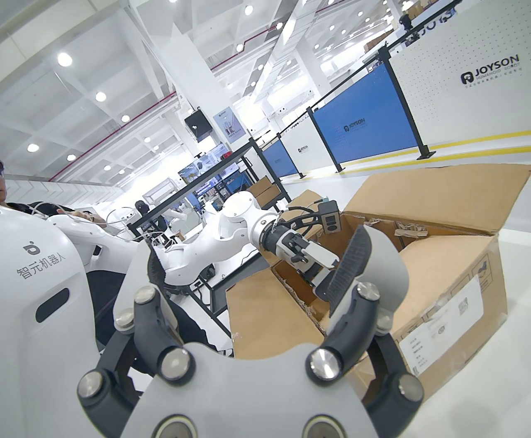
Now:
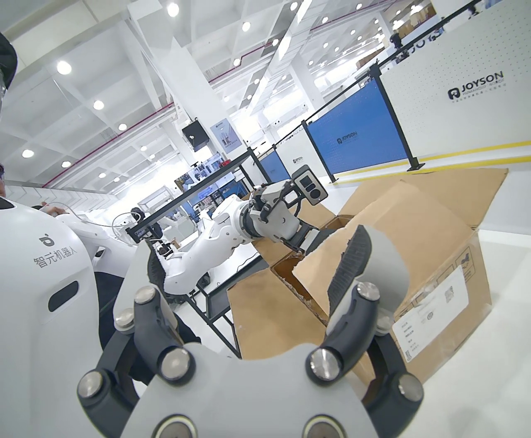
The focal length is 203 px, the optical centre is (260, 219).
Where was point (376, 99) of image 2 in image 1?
[385, 84]
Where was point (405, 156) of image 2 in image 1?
[415, 144]
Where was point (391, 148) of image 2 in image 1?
[401, 136]
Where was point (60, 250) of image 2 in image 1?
[47, 258]
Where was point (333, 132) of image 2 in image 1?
[340, 119]
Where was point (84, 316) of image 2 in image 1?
[77, 323]
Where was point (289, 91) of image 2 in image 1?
[294, 77]
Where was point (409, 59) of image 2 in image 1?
[419, 41]
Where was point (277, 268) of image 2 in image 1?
[278, 269]
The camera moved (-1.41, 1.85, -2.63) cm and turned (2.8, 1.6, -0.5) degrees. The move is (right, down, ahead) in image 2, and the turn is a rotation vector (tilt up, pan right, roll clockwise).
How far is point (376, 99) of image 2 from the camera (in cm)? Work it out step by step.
In image 1: (385, 84)
Lens distortion: too large to triangulate
Depth by eye ≈ 203.0 cm
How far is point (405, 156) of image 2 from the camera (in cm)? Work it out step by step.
In image 1: (415, 144)
Lens distortion: too large to triangulate
Depth by eye ≈ 223.1 cm
